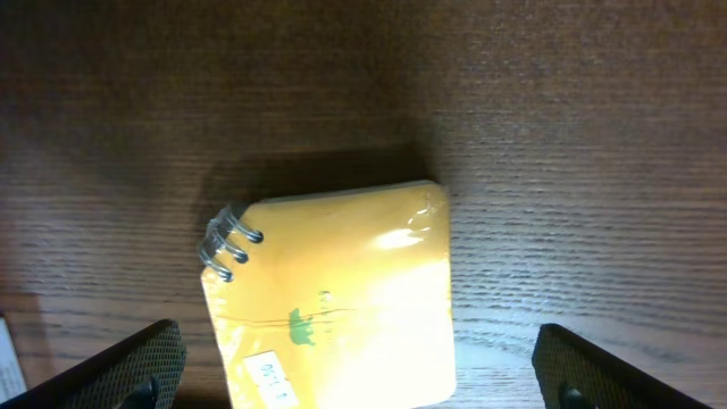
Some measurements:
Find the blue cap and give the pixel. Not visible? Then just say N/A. N/A
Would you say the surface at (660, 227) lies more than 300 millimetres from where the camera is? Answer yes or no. no
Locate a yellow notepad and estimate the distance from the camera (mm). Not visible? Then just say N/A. (340, 297), 112 millimetres
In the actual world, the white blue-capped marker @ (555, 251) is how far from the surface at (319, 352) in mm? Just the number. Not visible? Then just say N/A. N/A
